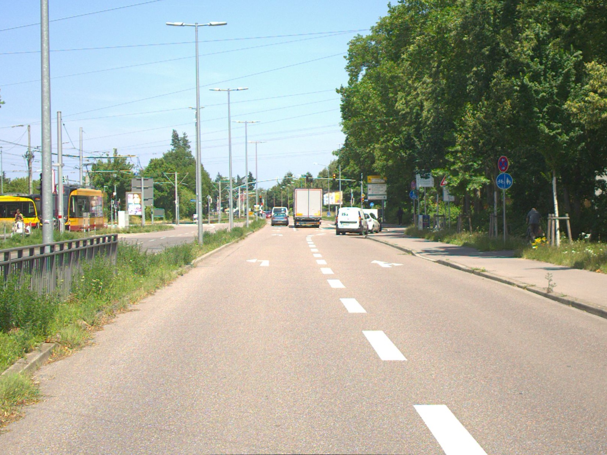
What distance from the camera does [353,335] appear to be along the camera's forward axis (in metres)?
15.6

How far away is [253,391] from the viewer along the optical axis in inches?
428

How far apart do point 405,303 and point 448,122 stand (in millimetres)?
48318

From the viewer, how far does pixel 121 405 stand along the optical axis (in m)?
10.1

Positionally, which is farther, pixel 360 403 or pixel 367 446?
pixel 360 403

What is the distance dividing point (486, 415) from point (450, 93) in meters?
67.5

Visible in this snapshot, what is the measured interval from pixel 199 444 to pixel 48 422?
1.39 metres

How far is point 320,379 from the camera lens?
11667mm

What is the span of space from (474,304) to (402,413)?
11184mm

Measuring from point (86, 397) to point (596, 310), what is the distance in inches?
442

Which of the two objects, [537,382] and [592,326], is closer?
[537,382]

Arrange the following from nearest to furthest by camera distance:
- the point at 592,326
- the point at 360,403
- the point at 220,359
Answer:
the point at 360,403
the point at 220,359
the point at 592,326

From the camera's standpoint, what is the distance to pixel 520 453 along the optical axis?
323 inches

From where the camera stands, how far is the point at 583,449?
8.53 meters

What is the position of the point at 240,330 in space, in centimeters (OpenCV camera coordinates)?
(-78, 127, 1607)

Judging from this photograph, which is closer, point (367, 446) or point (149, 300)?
point (367, 446)

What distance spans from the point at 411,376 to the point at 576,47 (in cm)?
3550

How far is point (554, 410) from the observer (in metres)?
10.1

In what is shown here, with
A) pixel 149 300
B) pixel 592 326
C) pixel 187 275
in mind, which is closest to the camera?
pixel 592 326

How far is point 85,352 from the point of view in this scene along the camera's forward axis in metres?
13.6

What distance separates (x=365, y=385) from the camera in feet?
37.2

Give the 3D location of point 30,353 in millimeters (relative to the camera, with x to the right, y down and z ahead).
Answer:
(-2572, 1174, 12215)

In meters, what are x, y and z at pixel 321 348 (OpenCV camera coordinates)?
(0.20, 1.31, 14.13)
